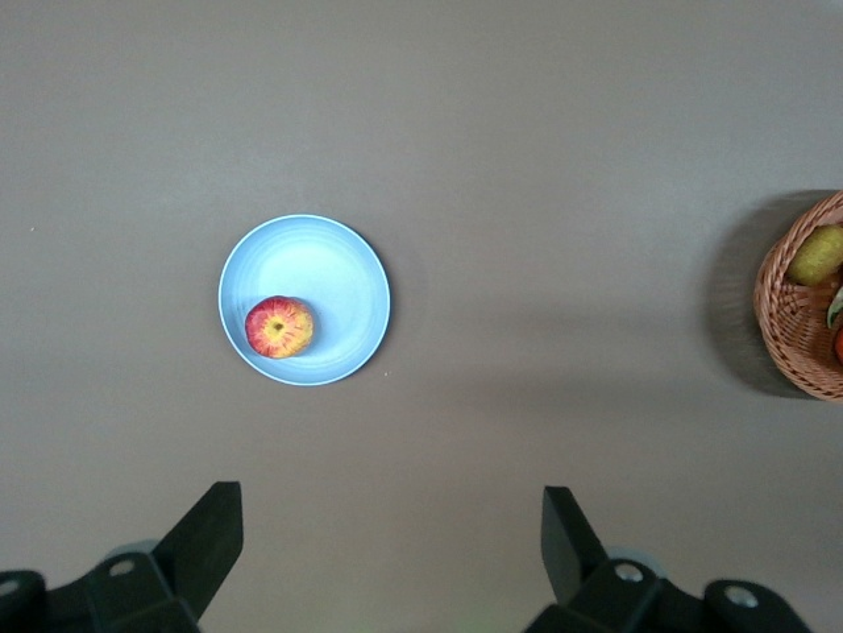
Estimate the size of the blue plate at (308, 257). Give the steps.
Physical size ≈ 19.7 cm
Edges: (219, 300), (389, 300)
Apparent size = 389 - 219 = 170 px
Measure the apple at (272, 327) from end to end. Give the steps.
Physical size ≈ 7.2 cm
Edges: (245, 327), (312, 327)
Apparent size = 312 - 245 = 67 px
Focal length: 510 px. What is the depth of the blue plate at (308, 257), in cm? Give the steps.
Distance from the camera = focal length * physical size / apparent size = 510 * 19.7 / 170 = 59.1 cm
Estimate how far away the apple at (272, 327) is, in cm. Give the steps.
Distance from the camera = focal length * physical size / apparent size = 510 * 7.2 / 67 = 54.8 cm
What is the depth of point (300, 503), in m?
0.653
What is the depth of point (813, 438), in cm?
64.1
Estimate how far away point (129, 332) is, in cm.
62.0
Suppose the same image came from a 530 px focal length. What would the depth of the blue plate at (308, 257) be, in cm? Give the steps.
Distance from the camera = focal length * physical size / apparent size = 530 * 19.7 / 170 = 61.4 cm
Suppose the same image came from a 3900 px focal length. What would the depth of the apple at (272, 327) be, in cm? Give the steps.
Distance from the camera = focal length * physical size / apparent size = 3900 * 7.2 / 67 = 419.1 cm
